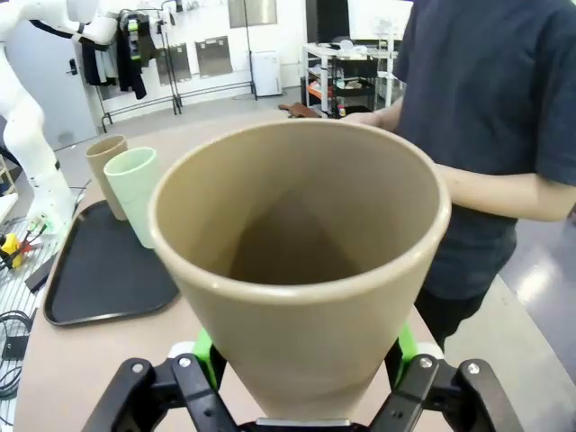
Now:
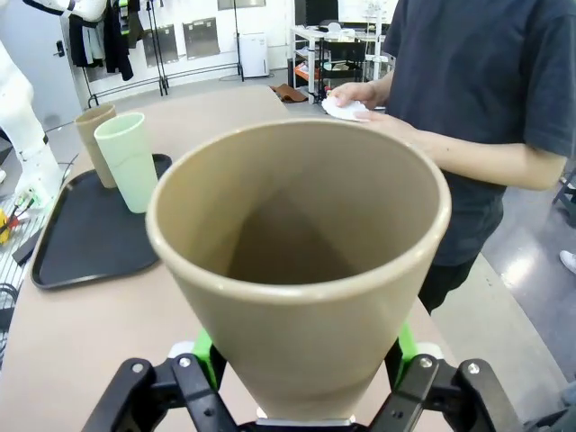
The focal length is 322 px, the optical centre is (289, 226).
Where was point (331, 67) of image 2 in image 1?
[344, 86]
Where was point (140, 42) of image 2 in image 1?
[153, 61]
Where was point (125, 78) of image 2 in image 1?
[138, 97]
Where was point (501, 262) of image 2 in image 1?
[517, 281]
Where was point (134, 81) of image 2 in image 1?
[147, 100]
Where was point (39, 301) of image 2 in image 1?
[52, 337]
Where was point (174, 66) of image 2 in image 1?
[187, 84]
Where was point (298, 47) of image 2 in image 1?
[310, 65]
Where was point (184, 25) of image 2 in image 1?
[197, 44]
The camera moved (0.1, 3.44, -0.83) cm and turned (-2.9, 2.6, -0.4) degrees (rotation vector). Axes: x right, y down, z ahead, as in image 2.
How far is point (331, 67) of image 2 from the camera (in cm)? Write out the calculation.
Match in image 1: (344, 86)
Lens distortion: too large to triangulate
Estimated depth: about 280.1 cm
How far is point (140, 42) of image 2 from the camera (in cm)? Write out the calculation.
Match in image 1: (153, 61)
Lens distortion: too large to triangulate
Estimated depth: about 336.5 cm
